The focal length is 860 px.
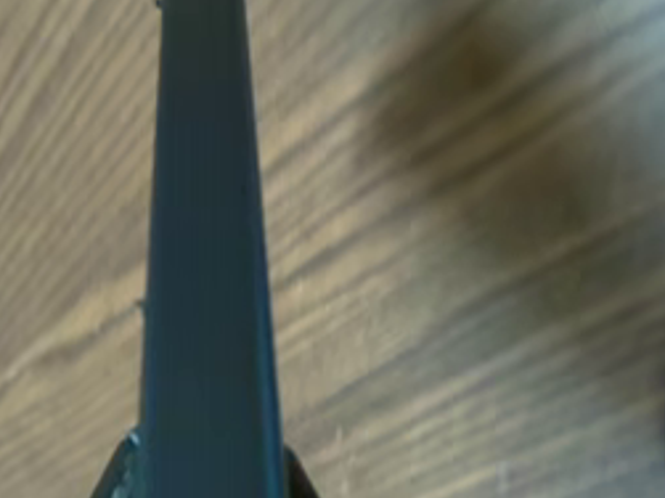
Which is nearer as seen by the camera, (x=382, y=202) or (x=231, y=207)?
(x=231, y=207)

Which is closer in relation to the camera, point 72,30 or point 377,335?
point 377,335

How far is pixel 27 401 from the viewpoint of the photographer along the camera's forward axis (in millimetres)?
324

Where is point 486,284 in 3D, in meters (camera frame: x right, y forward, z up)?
(0.036, 0.214, -0.008)

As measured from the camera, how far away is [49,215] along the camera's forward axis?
312 mm

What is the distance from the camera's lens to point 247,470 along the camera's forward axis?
0.066 meters

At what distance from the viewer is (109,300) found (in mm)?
294

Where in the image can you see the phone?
[210,176]

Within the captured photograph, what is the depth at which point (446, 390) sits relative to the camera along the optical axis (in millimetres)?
221

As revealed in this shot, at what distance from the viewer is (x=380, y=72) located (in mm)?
228

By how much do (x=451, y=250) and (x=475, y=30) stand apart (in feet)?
0.178

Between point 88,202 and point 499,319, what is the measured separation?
0.156m

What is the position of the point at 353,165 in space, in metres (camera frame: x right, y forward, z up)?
(0.005, 0.234, 0.023)

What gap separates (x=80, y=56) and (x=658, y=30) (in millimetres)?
196

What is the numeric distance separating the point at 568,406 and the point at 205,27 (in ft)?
0.458

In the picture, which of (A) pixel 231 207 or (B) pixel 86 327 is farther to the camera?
(B) pixel 86 327

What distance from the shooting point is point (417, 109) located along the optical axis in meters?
0.222

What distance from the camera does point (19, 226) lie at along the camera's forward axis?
0.323m
